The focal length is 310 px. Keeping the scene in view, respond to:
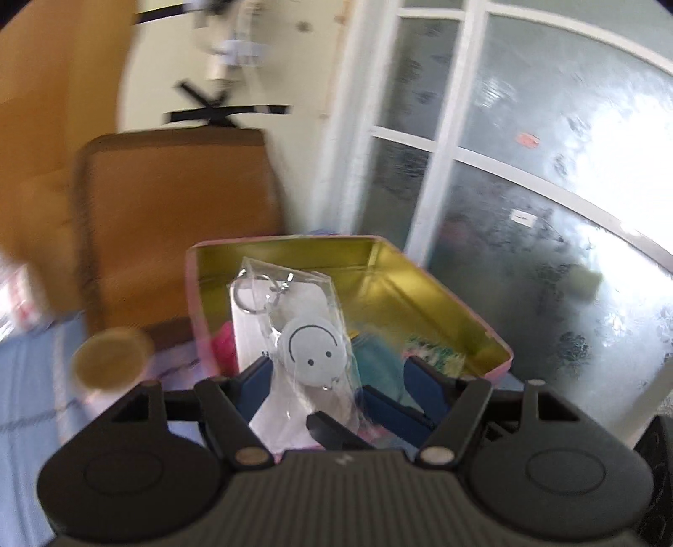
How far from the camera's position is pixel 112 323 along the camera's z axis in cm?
31.3

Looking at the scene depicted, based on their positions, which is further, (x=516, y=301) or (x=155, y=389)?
(x=516, y=301)

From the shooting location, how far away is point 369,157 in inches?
23.57

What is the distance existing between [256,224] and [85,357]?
367mm

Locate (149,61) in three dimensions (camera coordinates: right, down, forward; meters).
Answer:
(-0.273, -0.317, 0.284)

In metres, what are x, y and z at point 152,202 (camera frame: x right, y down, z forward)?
(-0.272, -0.121, 0.371)

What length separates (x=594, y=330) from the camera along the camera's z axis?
34.9 centimetres

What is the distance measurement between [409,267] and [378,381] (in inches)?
8.51

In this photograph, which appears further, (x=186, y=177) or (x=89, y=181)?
(x=186, y=177)

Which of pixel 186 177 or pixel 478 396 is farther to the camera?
pixel 186 177

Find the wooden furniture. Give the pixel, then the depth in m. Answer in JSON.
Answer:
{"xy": [176, 219], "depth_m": 0.408}

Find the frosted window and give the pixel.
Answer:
[547, 177]

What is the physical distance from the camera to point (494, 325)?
0.472m

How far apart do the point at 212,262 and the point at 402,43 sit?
0.525 meters

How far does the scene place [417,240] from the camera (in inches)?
20.40

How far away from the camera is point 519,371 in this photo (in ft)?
1.483

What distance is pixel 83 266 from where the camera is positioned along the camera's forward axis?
1.066 ft

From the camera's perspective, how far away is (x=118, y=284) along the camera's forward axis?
0.366 metres

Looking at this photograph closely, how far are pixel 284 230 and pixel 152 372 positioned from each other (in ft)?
1.213
